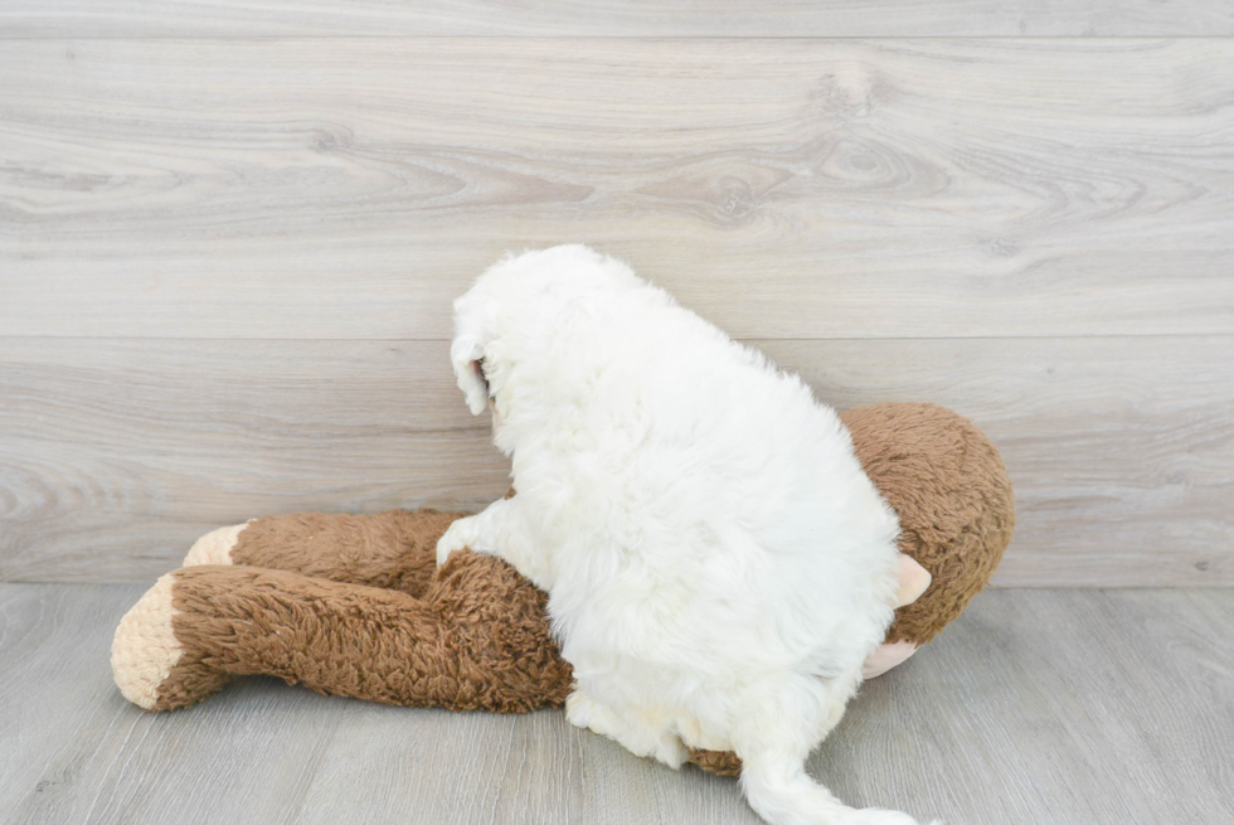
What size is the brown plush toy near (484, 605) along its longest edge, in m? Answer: 0.540 m
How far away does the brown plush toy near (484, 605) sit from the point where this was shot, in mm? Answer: 716 mm
